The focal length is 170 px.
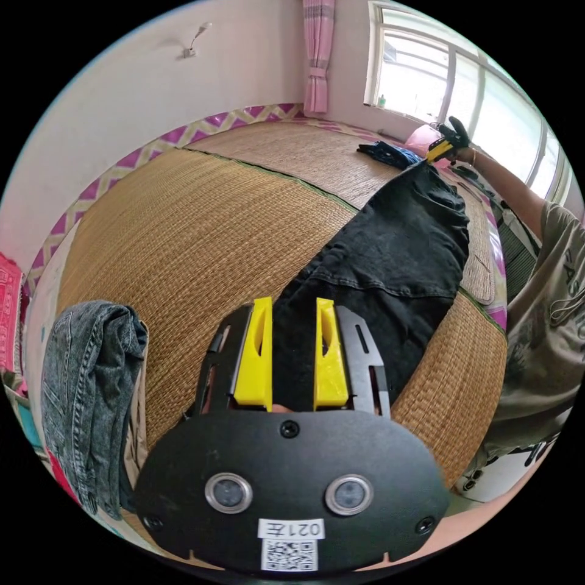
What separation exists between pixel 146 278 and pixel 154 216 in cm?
26.5

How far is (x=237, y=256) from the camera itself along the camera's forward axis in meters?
0.305

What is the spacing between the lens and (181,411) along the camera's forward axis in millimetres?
183

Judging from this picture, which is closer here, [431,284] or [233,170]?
[431,284]

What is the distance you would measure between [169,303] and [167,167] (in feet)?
3.139

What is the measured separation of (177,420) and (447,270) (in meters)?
0.571

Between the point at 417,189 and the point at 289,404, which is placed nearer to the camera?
the point at 289,404

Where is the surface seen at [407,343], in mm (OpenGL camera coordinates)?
(176, -72, -226)

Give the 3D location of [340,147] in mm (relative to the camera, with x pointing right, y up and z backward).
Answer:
(252, 792, -691)

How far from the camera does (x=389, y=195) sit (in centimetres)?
41.1

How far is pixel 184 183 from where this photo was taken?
491 mm

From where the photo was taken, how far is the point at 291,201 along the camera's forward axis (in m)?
0.383

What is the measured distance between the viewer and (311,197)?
0.394 m

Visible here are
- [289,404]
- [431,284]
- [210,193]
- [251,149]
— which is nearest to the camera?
[289,404]

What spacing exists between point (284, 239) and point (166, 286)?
9.92 inches

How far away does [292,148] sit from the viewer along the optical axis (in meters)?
0.648

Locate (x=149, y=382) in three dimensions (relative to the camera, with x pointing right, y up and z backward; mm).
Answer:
(-238, -142, -201)

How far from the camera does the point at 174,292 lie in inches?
10.85

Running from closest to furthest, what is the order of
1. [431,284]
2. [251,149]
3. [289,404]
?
[289,404] < [431,284] < [251,149]

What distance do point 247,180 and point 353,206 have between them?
334 mm

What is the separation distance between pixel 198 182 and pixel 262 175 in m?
0.243

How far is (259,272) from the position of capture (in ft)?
0.941
